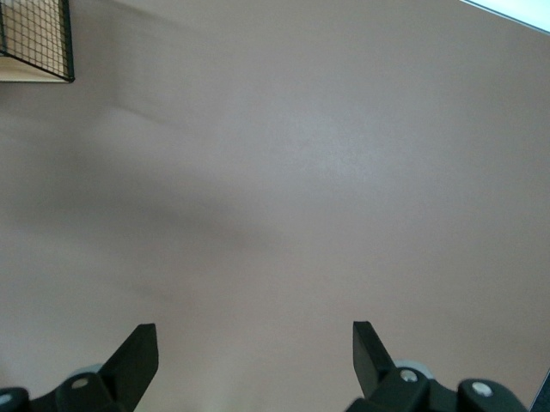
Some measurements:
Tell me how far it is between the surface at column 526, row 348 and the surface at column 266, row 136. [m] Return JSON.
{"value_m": 0.646}
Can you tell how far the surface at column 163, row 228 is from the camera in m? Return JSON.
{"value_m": 0.606}
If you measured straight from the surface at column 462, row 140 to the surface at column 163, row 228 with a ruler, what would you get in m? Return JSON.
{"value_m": 0.560}
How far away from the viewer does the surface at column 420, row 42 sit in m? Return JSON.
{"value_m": 0.564}
